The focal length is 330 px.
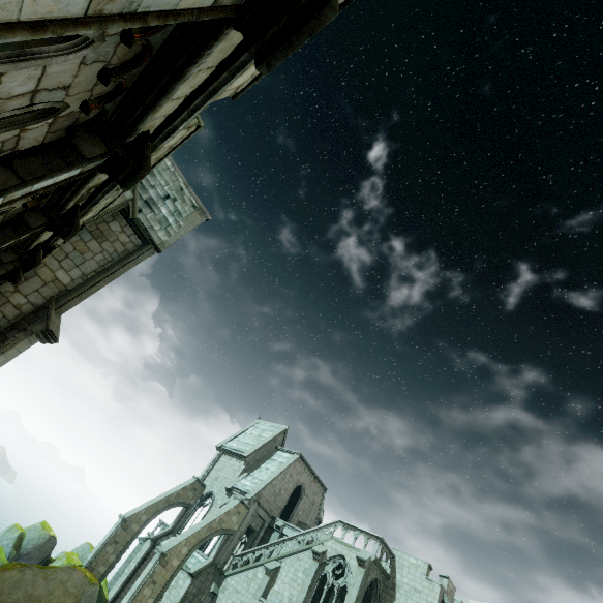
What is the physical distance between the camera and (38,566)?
15289 millimetres

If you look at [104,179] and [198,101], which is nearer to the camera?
[198,101]

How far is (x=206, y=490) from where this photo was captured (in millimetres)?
32029

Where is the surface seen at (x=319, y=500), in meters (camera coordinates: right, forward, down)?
(1.82, 34.91, 21.42)

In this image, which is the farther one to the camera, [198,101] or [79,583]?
[79,583]

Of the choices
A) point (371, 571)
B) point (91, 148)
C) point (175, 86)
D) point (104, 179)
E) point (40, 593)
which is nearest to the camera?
point (175, 86)

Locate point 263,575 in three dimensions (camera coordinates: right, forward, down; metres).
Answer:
(-2.84, 23.42, 20.04)

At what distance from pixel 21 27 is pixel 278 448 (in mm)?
37809

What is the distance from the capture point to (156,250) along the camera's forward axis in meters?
15.4

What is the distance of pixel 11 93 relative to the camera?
2443 millimetres

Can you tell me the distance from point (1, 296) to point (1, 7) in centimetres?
1360

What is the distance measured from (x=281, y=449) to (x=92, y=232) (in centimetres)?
2899

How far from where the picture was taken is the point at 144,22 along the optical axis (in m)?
1.89

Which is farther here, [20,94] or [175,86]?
[175,86]

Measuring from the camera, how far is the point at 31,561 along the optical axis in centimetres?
2234

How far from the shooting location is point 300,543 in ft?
87.2

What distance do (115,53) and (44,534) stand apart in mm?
32858

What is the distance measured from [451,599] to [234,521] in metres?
16.4

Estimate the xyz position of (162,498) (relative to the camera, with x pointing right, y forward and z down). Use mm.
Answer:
(-12668, 29263, 17923)

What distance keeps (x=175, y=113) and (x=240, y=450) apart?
115 feet

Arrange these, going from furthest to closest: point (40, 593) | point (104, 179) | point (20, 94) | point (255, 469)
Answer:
point (255, 469) > point (40, 593) > point (104, 179) > point (20, 94)

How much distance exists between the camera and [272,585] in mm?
22562

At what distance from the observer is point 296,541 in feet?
79.9
